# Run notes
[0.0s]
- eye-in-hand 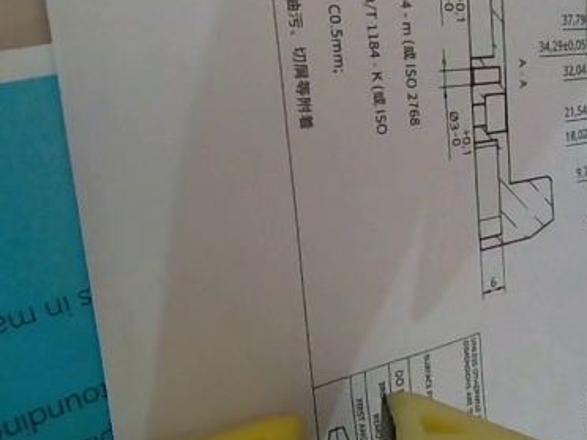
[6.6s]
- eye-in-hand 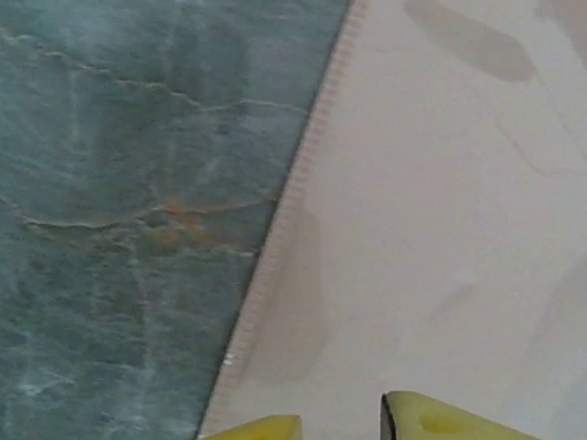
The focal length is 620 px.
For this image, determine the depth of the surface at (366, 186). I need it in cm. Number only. 12.8
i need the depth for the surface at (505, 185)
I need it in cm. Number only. 13.4
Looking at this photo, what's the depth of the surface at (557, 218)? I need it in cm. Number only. 13.8
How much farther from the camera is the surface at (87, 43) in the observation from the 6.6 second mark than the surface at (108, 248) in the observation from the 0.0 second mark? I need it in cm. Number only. 3.1
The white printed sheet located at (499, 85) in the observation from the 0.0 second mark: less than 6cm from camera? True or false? False
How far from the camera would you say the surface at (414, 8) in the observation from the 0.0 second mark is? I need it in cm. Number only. 9.5
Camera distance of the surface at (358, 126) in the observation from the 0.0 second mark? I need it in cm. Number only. 9.3
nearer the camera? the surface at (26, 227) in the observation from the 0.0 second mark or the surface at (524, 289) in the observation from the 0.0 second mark surface at (26, 227) in the observation from the 0.0 second mark
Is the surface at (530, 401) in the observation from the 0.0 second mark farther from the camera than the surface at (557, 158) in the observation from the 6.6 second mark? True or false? False
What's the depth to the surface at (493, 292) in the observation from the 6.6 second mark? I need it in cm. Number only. 13.9
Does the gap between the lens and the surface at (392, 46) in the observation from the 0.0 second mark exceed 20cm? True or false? False
